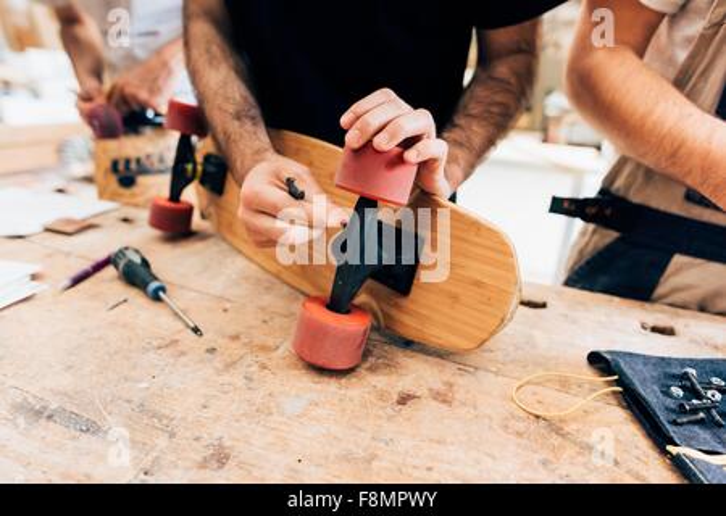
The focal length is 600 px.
Question: Could you tell me how far apart the screwdriver at <147, 281> and the skateboard truck at <360, 260> really are (inches)?
Answer: 10.6

Question: how much further back is the screwdriver at <147, 281> compared to the point at <481, 233>
Use inches.
Answer: 4.3

Question: Determine whether the skateboard deck at <442, 260> is positioned at a distance of less than 37 in from the camera. (Y/N)
Answer: Y

Question: Checking: how far is the point at <157, 365> from the point at <481, 233> (inches)?
Answer: 12.8

Question: What is the depth value of the skateboard truck at <360, 260> (inches)?
Answer: 21.8

Question: What is the depth value of the point at <157, 365> (inches)?
Answer: 21.7

Question: Tell me the distance between the camera and the point at <502, 424>. Use inches.
Answer: 20.1

